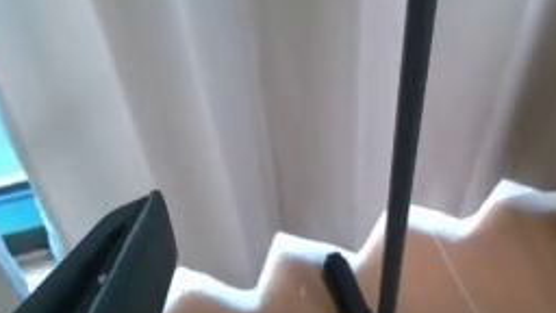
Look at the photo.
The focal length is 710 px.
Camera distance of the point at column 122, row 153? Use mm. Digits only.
854

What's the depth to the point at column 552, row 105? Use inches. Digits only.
40.9

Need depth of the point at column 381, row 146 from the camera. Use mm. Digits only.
956

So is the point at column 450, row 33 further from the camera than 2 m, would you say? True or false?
False.

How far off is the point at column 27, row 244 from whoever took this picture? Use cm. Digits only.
114.4

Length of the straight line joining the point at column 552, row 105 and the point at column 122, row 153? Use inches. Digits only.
24.3

